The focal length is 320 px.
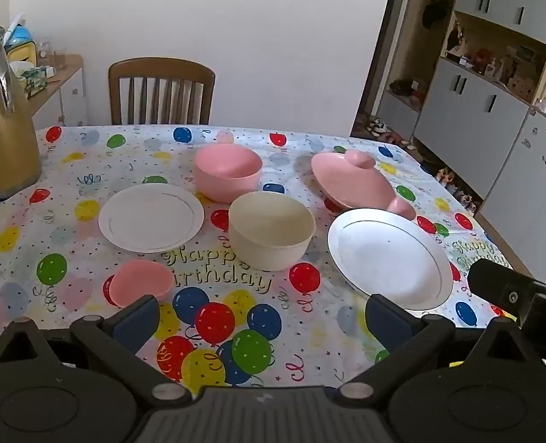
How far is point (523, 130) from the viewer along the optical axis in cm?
160.1

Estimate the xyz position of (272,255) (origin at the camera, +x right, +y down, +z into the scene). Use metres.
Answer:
(0.000, 0.041, 0.385)

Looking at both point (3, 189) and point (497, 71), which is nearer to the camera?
point (3, 189)

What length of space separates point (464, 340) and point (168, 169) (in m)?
0.544

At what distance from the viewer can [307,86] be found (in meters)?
1.382

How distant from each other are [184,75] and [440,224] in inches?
40.68

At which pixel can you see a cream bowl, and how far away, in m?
[272, 230], 0.452 m

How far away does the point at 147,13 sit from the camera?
3.243ft

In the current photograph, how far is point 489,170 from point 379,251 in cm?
208.6

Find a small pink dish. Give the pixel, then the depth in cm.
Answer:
(140, 281), 34.1 cm

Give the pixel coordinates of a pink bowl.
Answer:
[228, 174]

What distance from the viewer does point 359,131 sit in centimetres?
295.8

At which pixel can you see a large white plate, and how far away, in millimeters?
(390, 263), 466 millimeters

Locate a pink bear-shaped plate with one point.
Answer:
[357,184]

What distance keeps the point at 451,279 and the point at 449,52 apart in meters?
2.673

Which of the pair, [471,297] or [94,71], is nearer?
[471,297]

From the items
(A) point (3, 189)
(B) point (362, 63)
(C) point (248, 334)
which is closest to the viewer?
(C) point (248, 334)

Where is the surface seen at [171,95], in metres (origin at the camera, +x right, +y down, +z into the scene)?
(-0.416, -0.523, 1.203)

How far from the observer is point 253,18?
1120mm

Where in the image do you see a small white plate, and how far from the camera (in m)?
[150, 218], 0.445 m

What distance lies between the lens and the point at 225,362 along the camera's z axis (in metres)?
0.307

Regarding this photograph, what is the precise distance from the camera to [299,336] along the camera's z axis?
34.8 cm

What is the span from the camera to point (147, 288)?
0.336 m
